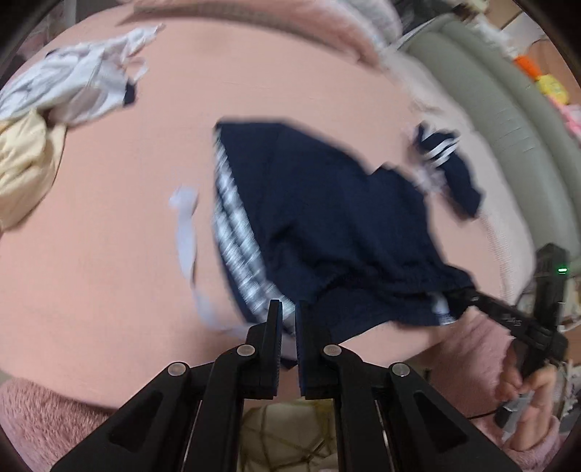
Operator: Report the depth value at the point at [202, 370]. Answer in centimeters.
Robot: The depth is 6.9 centimeters.
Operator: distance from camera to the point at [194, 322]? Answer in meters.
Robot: I'd estimate 0.167 meters.
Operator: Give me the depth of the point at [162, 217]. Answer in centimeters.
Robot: It's 18.3 centimeters away.
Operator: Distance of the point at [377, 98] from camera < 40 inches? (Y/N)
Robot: Y.
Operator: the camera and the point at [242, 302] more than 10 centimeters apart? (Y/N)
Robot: Y.
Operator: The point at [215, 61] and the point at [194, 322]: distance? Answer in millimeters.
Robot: That's roughly 427 millimeters.
